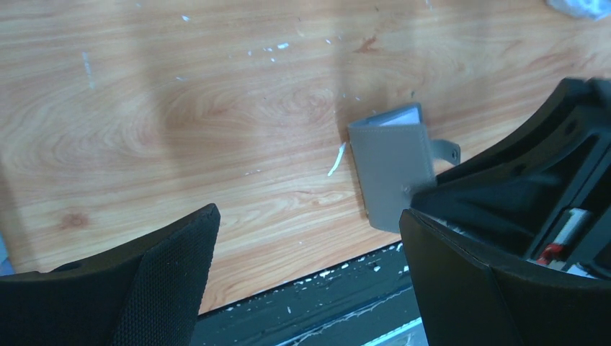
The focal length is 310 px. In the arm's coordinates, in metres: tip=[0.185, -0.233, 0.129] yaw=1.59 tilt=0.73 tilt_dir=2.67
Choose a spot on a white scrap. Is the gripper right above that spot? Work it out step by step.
White scrap: pixel (342, 148)
Spot straight below the gripper: (254, 165)
Error right in the image ≈ 0.081 m
Error up in the image ≈ 0.010 m
Image right, in the arm's axes = (cos(yaw), sin(yaw)) = (cos(1.59), sin(1.59)) = (-0.019, 1.000)
Image up, in the arm's axes = (-sin(yaw), cos(yaw)) = (-1.000, -0.019)
Move = error right × image right + error up × image up = 0.081 × (-0.019, 1.000) + 0.010 × (-1.000, -0.019) = (-0.012, 0.081) m
Target = tip + move = (0.185, -0.233) + (-0.012, 0.081) = (0.173, -0.152) m
Length of the move = √((-0.012)² + 0.081²) = 0.082 m
Lined up (within 0.02 m)? 0.082 ≥ 0.02, so no
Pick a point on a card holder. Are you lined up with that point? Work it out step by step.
Card holder: pixel (395, 151)
Spot straight below the gripper: (254, 165)
Error right in the image ≈ 0.100 m
Error up in the image ≈ 0.015 m
Image right, in the arm's axes = (cos(yaw), sin(yaw)) = (cos(1.59), sin(1.59)) = (-0.019, 1.000)
Image up, in the arm's axes = (-sin(yaw), cos(yaw)) = (-1.000, -0.019)
Move = error right × image right + error up × image up = 0.100 × (-0.019, 1.000) + 0.015 × (-1.000, -0.019) = (-0.017, 0.100) m
Target = tip + move = (0.185, -0.233) + (-0.017, 0.100) = (0.168, -0.133) m
Length of the move = √((-0.017)² + 0.100²) = 0.101 m
Lined up (within 0.02 m)? 0.101 ≥ 0.02, so no
